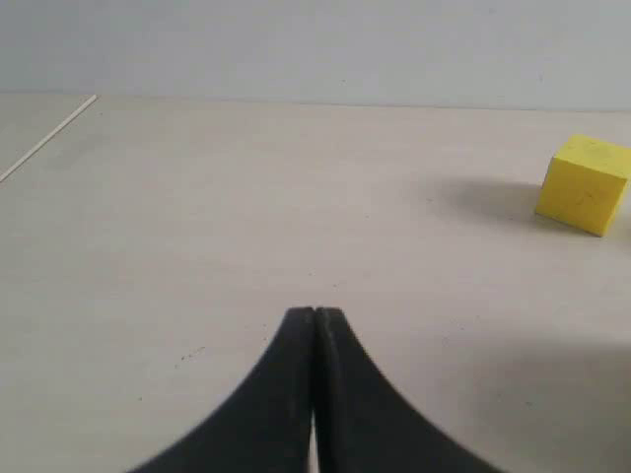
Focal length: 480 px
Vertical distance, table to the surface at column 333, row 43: 8.1 cm
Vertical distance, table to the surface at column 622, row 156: 5.9 cm
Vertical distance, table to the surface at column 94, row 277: 0.0 cm
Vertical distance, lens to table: 26.9 cm
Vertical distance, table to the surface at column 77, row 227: 0.0 cm
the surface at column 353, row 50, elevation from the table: 7.2 cm
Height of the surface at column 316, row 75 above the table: 3.9 cm
